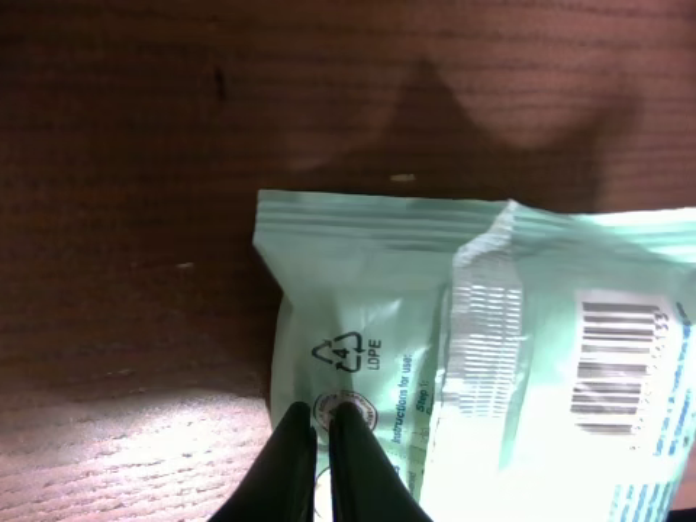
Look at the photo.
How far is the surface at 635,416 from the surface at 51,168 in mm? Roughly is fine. 127
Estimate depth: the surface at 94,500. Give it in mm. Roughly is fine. 93
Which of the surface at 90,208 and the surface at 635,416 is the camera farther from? surface at 635,416
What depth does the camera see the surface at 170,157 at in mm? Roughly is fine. 76
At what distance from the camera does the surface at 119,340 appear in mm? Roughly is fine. 83
